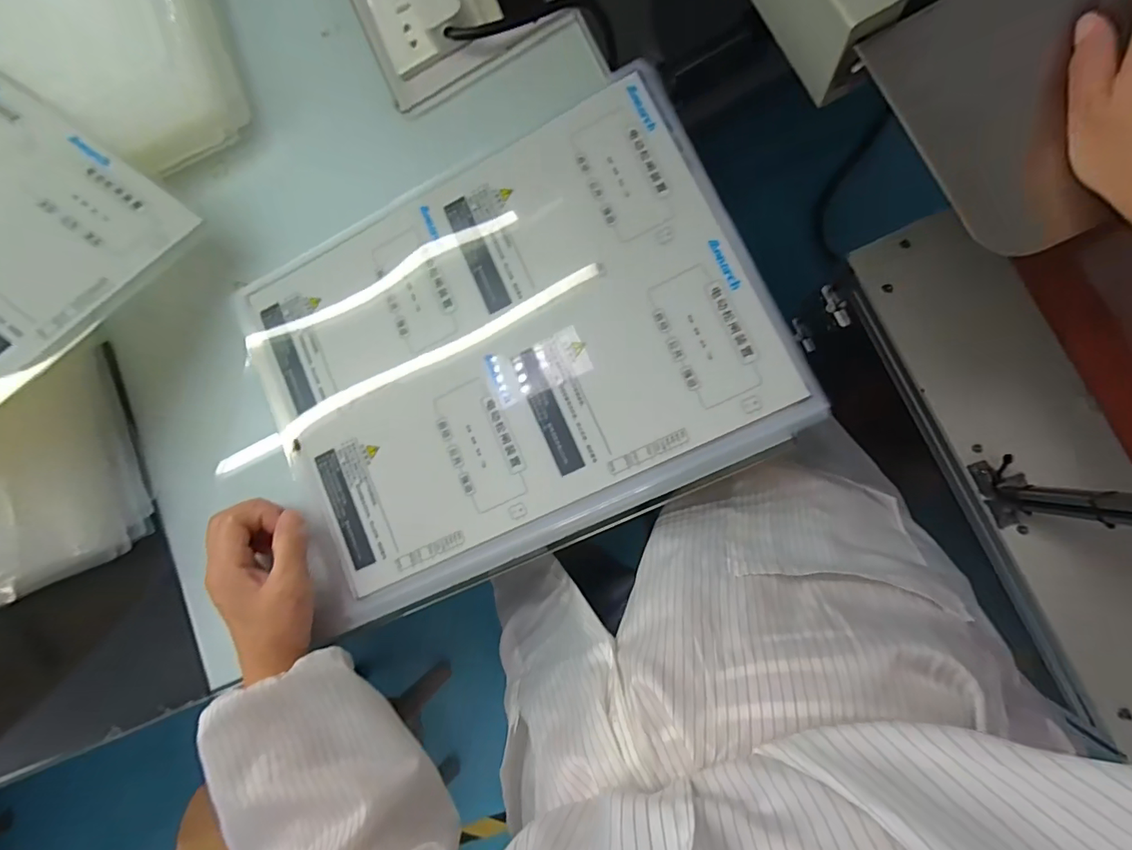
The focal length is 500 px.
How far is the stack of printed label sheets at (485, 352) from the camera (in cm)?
38.1
